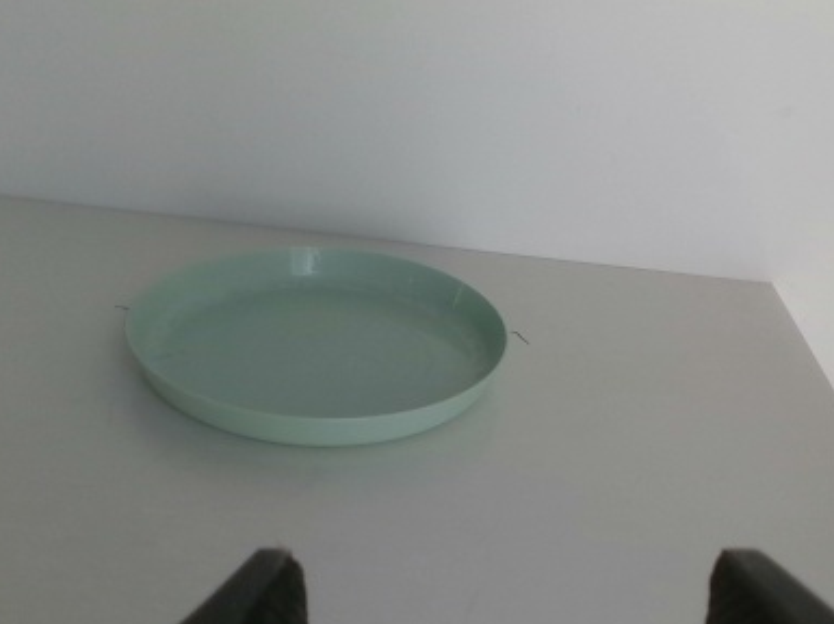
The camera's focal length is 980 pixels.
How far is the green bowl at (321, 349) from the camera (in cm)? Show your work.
Real size ≈ 17.9 cm
Opposite edges: (126, 333), (502, 360)
Size in pixels = sqrt((502 - 126)^2 + (360 - 333)^2) = 377 px
Distance = focal length * real size / size in pixels = 980 * 17.9 / 377 = 46.5 cm
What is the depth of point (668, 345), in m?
0.551
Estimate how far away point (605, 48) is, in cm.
58.2
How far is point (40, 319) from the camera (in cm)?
49.7
